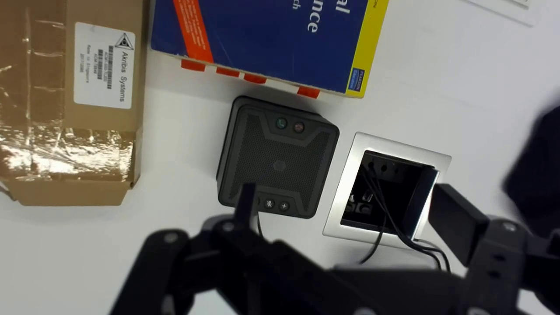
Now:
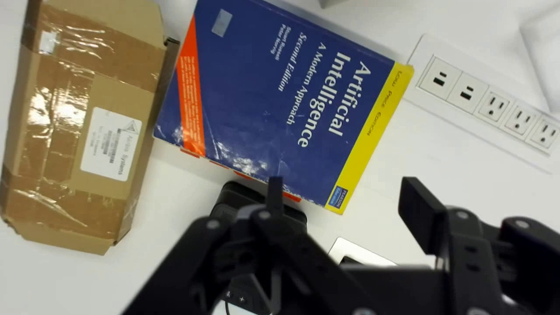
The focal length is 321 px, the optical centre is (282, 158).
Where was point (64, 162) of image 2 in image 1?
[53, 96]
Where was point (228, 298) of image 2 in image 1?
[269, 210]
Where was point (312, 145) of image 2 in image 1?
[322, 29]
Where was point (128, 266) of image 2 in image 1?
[147, 218]
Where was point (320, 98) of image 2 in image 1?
out of view
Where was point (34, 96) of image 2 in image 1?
out of view
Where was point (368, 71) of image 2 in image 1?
out of view
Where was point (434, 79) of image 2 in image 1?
out of view
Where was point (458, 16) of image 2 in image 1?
out of view
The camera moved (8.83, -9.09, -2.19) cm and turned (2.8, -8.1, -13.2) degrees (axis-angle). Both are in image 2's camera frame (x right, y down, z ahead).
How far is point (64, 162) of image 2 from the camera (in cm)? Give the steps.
Same point in image 1: (53, 96)
Lens distortion: small
Without the rotation = (53, 96) rotated by (-2.8, 8.1, 13.2) degrees = (133, 75)
Shift in y = 75 − 162 = -87 px
Pixels from centre = 75 − 158 = -83 px
Depth = (focal length × move down − pixels from centre × move ahead) ÷ shift = (321 × (-9.09) − (-83) × (-2.19)) ÷ (-87) = (-2917.89 − 181.77) ÷ (-87) = -3099.66 ÷ (-87) = 35.6 cm
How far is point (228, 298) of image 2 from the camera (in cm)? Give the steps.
Same point in image 1: (269, 210)
Lens distortion: small
Without the rotation = (269, 210) rotated by (-2.8, 8.1, 13.2) degrees = (301, 227)
Shift in x = 301 − 228 = 73 px
Pixels from centre = 301 − 282 = 19 px
Depth = (focal length × move right − pixels from centre × move ahead) ÷ shift = (321 × 8.83 − 19 × (-2.19)) ÷ 73 = (2834.43 − (-41.61)) ÷ 73 = 2876.04 ÷ 73 = 39.4 cm
